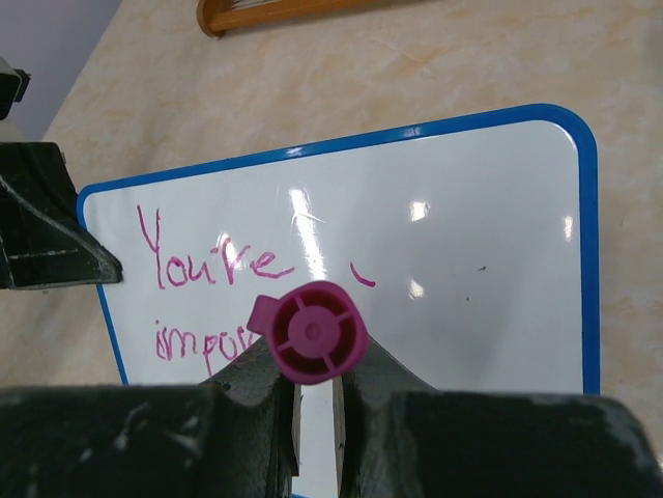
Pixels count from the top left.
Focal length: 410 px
[request] What's farther from the viewpoint: the spot at pixel [286, 189] or the spot at pixel [166, 73]?
[reply] The spot at pixel [166, 73]
[request] Where along the depth axis is the spot at pixel [510, 139], counting from the camera? In inches, please. Round it.
[reply] 6in
[request] Need the closer of the spot at pixel [314, 58] and the spot at pixel [495, 430] to the camera.
[reply] The spot at pixel [495, 430]
[request] Estimate the distance between the camera and the spot at pixel [210, 352]. In inches, please. Round it.
[reply] 10in
[request] I want to know how far the spot at pixel [252, 286] is from the camera. In inches, please. Round it.
[reply] 9in
[request] In three-dimensional space, how far apart are the spot at pixel [252, 286] and the spot at pixel [166, 73]? In inches, please. Round it.
[reply] 17in
